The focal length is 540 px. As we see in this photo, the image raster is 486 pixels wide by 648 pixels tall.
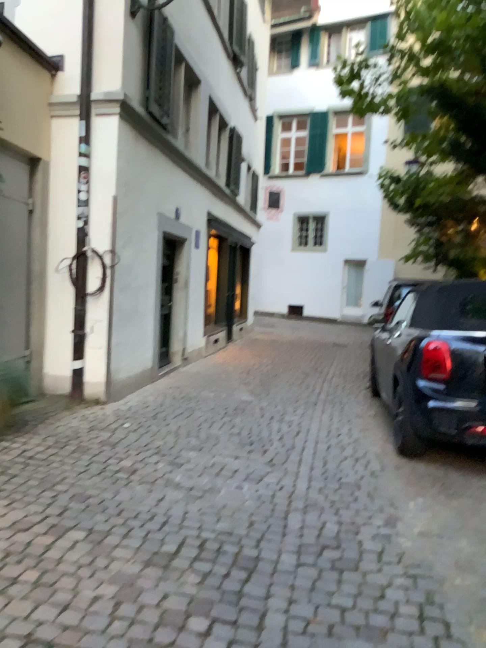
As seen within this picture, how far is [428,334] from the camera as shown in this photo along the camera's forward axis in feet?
13.3

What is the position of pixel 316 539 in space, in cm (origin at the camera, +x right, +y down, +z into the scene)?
(39, 116, 280)

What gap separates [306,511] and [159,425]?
1882mm

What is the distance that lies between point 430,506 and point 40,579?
2.24 meters

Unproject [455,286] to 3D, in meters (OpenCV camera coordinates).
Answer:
(1.70, -0.25, 4.27)

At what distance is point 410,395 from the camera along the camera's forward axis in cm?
396

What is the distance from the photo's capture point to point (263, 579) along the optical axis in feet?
7.86

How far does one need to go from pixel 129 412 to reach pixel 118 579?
2.76 meters

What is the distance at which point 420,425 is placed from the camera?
3895mm

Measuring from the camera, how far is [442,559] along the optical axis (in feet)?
8.61

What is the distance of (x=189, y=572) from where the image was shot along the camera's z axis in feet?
7.87

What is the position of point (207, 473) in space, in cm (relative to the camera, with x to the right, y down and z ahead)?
(-23, 106, 364)

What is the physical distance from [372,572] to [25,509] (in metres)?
1.82

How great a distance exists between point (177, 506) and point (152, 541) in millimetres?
436

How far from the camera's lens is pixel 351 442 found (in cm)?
456

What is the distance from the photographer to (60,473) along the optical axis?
341 cm

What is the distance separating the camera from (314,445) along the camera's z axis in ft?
14.6
